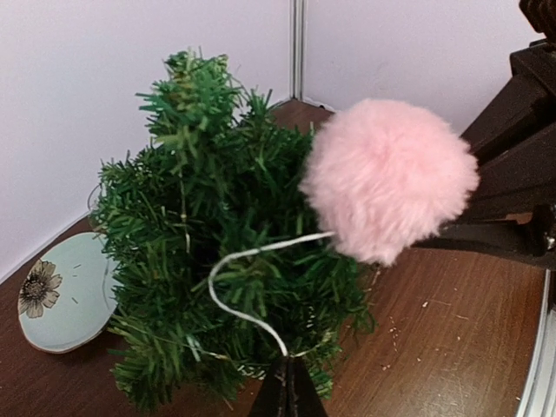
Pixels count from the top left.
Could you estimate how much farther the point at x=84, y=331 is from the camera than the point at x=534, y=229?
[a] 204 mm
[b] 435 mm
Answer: a
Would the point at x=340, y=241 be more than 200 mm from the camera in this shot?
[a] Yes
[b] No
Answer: b
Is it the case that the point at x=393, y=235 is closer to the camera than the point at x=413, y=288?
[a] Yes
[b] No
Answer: a
